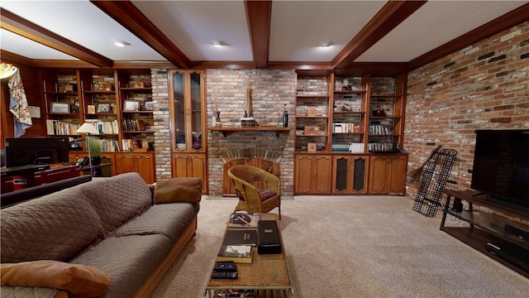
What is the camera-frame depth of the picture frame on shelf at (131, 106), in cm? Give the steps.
Opposite edges: (123, 105), (140, 105)
Actual size across the view ≈ 34.6 cm
Size in the image = 140 - 123 = 17 px
Focal length ≈ 200 px
Depth = focal length × actual size / size in the image = 200 × 34.6 / 17 = 407.1 cm
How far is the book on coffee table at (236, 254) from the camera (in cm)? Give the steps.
Opposite edges: (217, 254), (252, 256)
Actual size across the view ≈ 25.2 cm
Size in the image = √((252 - 217)² + (256 - 254)²) = 35 px
Depth = focal length × actual size / size in the image = 200 × 25.2 / 35 = 144.0 cm
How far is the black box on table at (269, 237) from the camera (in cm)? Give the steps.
Opposite edges: (269, 220), (269, 254)
Actual size across the view ≈ 27.4 cm
Size in the image = 254 - 220 = 34 px
Depth = focal length × actual size / size in the image = 200 × 27.4 / 34 = 161.2 cm
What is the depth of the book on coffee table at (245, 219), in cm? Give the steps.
Opposite edges: (228, 220), (259, 219)
Actual size across the view ≈ 30.6 cm
Size in the image = √((259 - 228)² + (220 - 219)²) = 31 px
Depth = focal length × actual size / size in the image = 200 × 30.6 / 31 = 197.4 cm
